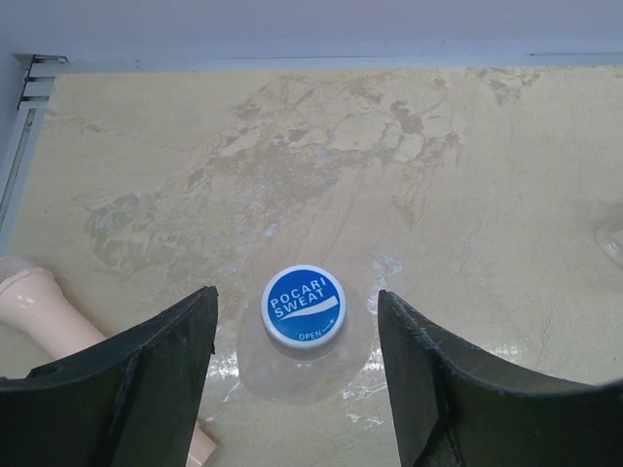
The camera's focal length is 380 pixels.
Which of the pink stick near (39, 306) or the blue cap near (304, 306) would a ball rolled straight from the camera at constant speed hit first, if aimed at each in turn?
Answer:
The blue cap
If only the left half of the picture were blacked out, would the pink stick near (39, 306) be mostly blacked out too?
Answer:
Yes
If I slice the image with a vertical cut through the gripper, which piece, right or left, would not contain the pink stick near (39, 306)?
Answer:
Right
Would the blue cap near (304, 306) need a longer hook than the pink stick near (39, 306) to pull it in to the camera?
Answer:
No
